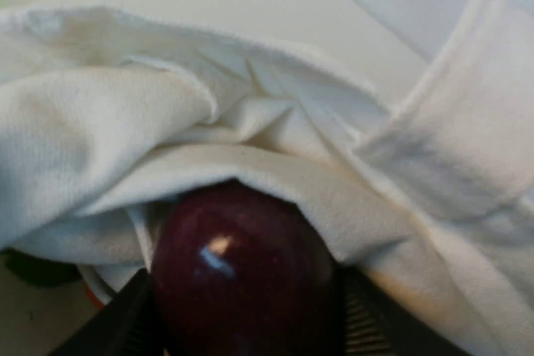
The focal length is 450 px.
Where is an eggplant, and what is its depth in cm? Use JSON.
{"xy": [243, 267], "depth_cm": 8.8}
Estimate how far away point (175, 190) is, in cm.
10.0
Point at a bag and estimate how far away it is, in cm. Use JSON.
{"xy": [55, 138], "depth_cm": 9.7}
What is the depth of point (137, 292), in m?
0.09
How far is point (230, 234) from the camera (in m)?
0.09
